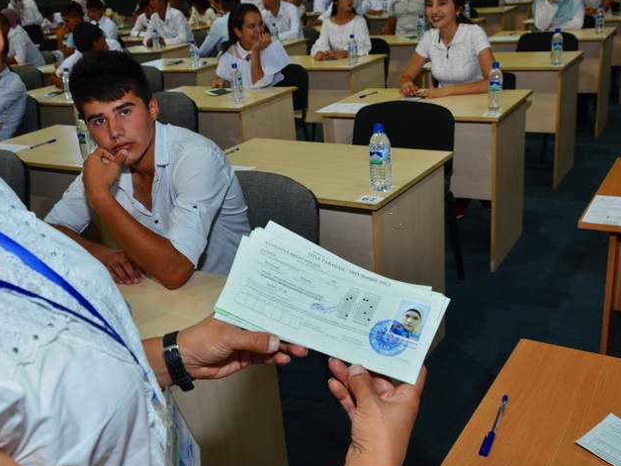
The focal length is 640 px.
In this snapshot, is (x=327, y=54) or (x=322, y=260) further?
(x=327, y=54)

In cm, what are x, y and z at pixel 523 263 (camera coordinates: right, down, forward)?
(114, 16, 342)

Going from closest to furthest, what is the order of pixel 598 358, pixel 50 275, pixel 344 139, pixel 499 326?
pixel 50 275 → pixel 598 358 → pixel 499 326 → pixel 344 139

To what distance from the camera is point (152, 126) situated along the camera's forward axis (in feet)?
6.83

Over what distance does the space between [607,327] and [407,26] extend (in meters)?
6.04

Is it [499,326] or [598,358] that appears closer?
[598,358]

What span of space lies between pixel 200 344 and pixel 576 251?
9.50ft

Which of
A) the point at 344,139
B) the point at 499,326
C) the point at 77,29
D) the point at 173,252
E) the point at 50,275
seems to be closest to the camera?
the point at 50,275

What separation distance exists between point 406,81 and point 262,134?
40.2 inches

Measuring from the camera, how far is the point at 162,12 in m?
8.85

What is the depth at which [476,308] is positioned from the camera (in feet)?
9.94

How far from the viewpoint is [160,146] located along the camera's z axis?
204 cm

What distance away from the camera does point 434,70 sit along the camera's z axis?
4225mm

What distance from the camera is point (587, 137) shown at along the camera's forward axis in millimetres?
5403

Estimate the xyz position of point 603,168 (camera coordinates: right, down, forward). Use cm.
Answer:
(212, -47, 466)

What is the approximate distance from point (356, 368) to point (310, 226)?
3.63ft

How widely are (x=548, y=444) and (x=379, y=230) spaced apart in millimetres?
1339

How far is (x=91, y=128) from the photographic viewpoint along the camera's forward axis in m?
2.03

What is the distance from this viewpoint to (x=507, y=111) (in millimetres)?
3291

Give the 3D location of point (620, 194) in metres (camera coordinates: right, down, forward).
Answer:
(1.07, -0.13, 2.22)

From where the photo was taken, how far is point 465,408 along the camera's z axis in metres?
2.38

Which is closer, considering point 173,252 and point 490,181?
point 173,252

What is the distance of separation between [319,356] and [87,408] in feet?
7.08
